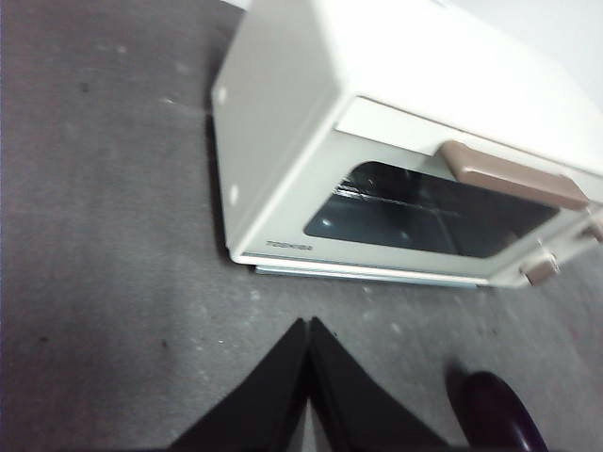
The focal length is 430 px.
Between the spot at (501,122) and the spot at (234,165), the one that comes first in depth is the spot at (501,122).
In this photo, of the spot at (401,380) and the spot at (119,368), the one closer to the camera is the spot at (119,368).
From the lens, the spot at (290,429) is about nine centimetres away.
